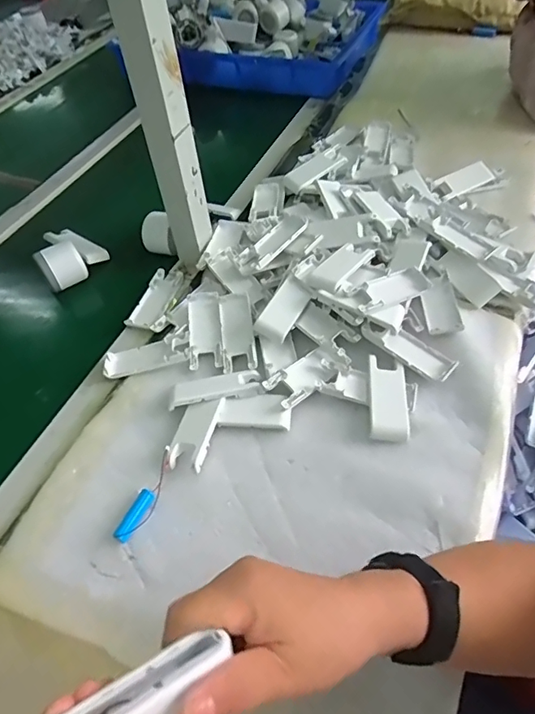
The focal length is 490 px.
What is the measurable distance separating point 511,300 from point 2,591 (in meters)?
0.607

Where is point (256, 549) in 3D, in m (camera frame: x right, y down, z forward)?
(-0.010, 0.173, 0.444)

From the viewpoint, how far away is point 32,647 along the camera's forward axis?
40.2 centimetres

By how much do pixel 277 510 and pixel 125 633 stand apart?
162 millimetres

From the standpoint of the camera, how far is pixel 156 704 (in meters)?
0.216

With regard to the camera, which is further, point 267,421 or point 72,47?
point 72,47

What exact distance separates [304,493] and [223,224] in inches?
15.40

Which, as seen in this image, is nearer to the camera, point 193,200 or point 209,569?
point 209,569

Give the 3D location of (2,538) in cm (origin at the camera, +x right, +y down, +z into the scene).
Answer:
(-24.7, 16.9, 45.7)

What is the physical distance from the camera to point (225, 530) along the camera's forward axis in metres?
0.455

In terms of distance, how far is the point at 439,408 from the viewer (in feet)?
1.677

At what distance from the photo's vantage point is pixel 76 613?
0.416m

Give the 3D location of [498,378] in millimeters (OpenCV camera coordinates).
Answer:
(248, 23, 529)

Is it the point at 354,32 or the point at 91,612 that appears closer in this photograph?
the point at 91,612

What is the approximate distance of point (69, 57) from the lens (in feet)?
3.666

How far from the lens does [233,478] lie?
486 millimetres

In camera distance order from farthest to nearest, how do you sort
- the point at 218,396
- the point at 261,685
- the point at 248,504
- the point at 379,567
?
1. the point at 218,396
2. the point at 248,504
3. the point at 379,567
4. the point at 261,685

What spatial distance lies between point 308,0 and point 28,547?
1124 mm

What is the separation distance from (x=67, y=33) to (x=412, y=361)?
122.3 centimetres

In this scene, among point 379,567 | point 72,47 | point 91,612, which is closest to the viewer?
point 379,567

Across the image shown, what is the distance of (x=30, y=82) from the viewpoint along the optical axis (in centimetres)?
106.9

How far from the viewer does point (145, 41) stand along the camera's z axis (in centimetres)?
45.4

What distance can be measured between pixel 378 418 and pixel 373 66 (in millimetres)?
811
